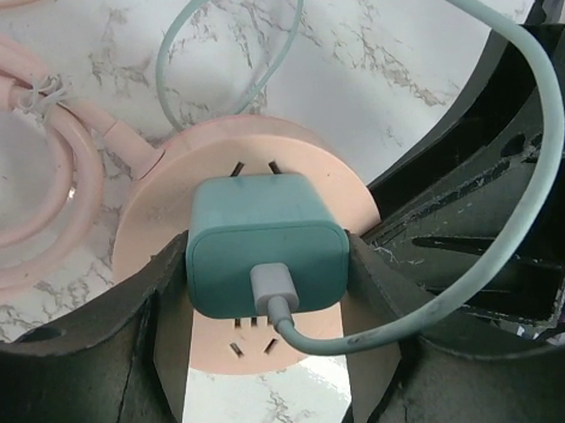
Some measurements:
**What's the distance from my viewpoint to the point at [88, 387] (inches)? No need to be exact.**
2 inches.

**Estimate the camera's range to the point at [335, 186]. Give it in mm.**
168 millimetres.

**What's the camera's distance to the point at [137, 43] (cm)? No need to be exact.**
22 centimetres.

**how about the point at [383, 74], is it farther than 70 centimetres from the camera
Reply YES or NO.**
NO.

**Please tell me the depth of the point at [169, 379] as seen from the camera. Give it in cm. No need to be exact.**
10 centimetres.

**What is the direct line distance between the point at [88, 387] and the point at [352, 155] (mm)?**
256 millimetres.

